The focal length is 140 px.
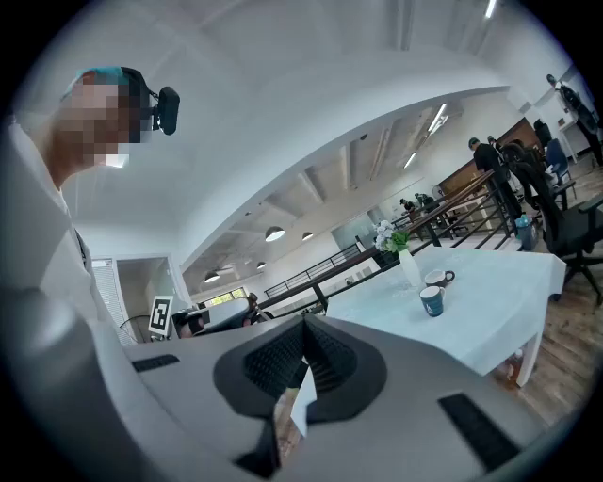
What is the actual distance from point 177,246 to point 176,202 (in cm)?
82.8

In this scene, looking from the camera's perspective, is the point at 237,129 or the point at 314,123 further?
the point at 237,129

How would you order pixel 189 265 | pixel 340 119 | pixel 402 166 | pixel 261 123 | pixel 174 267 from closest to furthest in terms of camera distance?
pixel 340 119 < pixel 261 123 < pixel 174 267 < pixel 189 265 < pixel 402 166

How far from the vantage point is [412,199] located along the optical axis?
4936 mm

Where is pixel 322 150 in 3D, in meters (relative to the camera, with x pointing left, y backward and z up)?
(-0.219, -1.472, 1.068)

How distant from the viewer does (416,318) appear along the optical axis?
0.433 m

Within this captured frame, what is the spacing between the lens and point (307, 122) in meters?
1.476

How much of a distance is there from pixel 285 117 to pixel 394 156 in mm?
5056

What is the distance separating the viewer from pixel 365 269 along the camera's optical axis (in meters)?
5.247

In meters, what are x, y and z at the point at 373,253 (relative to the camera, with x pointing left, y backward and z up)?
(-0.677, -1.302, -0.108)

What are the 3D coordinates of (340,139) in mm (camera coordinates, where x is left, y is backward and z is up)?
(-426, -1416, 1190)

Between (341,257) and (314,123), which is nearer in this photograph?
(314,123)

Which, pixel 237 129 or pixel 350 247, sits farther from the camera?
pixel 350 247

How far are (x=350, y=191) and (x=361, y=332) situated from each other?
6315 millimetres

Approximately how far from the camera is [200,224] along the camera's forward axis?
1.972m

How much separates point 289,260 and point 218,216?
13.874 ft

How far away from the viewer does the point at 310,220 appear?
590.3 centimetres

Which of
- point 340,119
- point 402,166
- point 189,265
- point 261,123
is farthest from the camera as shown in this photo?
point 402,166

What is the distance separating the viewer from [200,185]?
196.8cm

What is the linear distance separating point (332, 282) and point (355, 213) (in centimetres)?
297.6

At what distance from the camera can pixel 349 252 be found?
5842mm

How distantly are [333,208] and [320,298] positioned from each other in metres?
4.889

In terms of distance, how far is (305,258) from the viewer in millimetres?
5822
